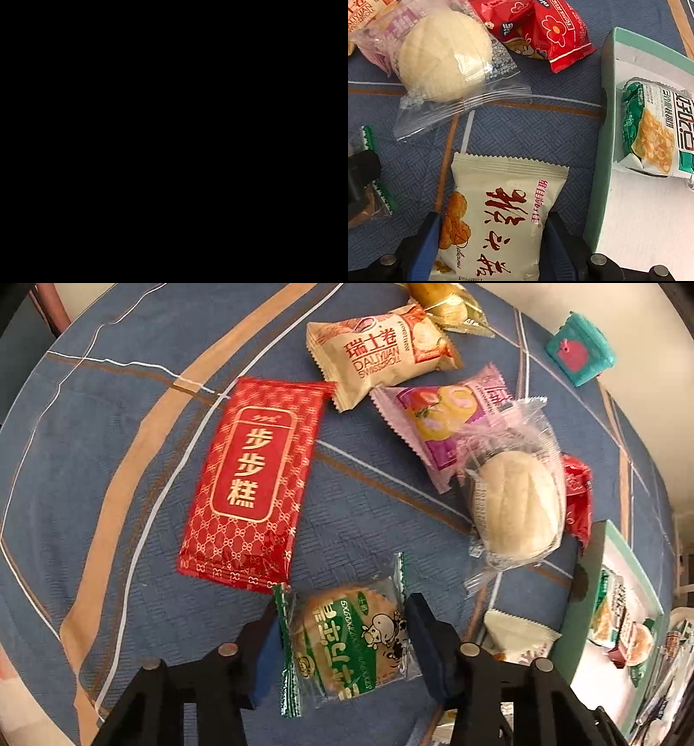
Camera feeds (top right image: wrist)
How far do you reckon the point at (407, 101) is from the cream-white snack packet @ (497, 229)?
(A) 2 cm
(B) 8 cm
(C) 4 cm
B
does the camera sit more than 7 cm from the cream-white snack packet @ (497, 229)
(A) No
(B) Yes
B
Of the two, the point at (500, 264) and the point at (356, 179), which is closest to the camera?
(A) the point at (356, 179)
(B) the point at (500, 264)
A
How far into the scene is the point at (430, 27), counting from the camera?
(A) 10 cm
(B) 21 cm
A
What depth would a depth sensor at the camera report for the point at (356, 229)?
(A) 19 cm
(B) 11 cm
B
How far away from the viewer does the point at (673, 140) sit?
(A) 7 cm
(B) 11 cm
B
What is the distance between the point at (356, 179) and the point at (356, 229), measured point to point?
(A) 35 cm
(B) 17 cm
(C) 4 cm
(D) 9 cm
D
From where this photo was taken, how far away is the point at (486, 206)?
(A) 5 cm
(B) 11 cm
B
